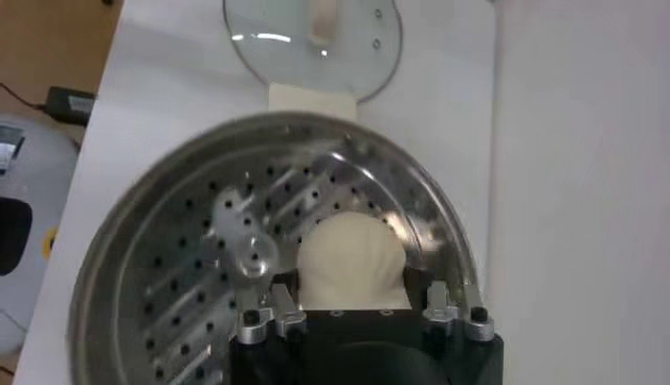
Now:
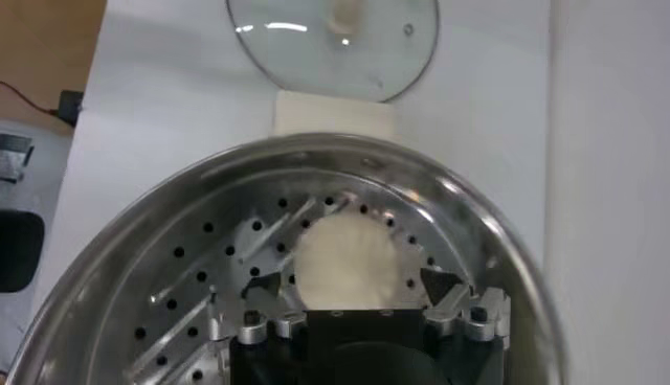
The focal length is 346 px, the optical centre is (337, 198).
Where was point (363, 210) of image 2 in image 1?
[334, 180]
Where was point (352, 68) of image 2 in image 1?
[328, 74]
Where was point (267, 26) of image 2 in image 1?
[257, 36]
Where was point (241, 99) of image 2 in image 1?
[233, 96]
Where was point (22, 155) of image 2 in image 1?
[11, 146]
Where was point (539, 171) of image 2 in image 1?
[484, 167]
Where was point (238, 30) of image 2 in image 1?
[233, 38]
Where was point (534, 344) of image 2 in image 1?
[455, 276]
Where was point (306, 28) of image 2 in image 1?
[289, 39]
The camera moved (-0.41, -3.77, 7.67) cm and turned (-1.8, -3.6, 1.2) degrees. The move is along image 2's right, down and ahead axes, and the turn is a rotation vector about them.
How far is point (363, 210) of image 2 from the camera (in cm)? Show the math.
In image 1: (334, 180)
Lens distortion: small
Corrected for the turn = (334, 180) rotated by (1.8, 3.6, -1.2) degrees = (355, 169)
Parallax in y = 169 - 210 = -41 px
Pixels from centre = 169 - 198 = -29 px
Depth = (focal length * move down - pixels from centre * move ahead) / parallax = (346 * (-3.77) - (-29) * 7.67) / (-41) = (-1304.42 - (-222.43)) / (-41) = -1081.99 / (-41) = 26.4 cm
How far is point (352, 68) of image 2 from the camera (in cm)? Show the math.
In image 1: (328, 74)
Lens distortion: small
Corrected for the turn = (328, 74) rotated by (1.8, 3.6, -1.2) degrees = (347, 62)
Parallax in y = 62 - 68 = -6 px, too small to triangulate
Estimated depth ≈ 43.8 cm
